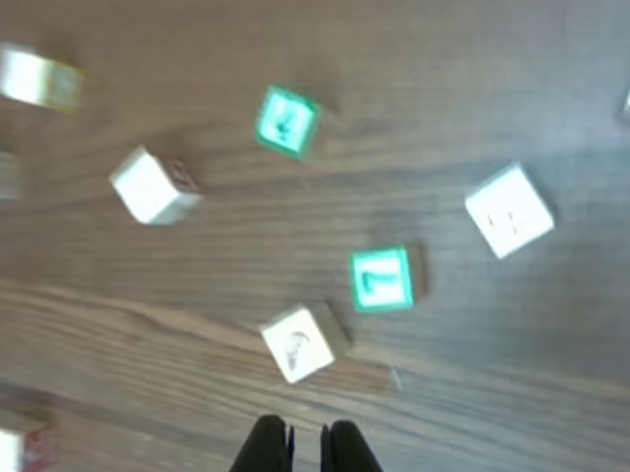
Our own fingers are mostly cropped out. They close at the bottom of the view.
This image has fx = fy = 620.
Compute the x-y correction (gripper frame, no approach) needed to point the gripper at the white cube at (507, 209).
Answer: 8.2cm to the right; 3.8cm down
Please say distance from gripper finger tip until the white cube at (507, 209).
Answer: About 20.6cm
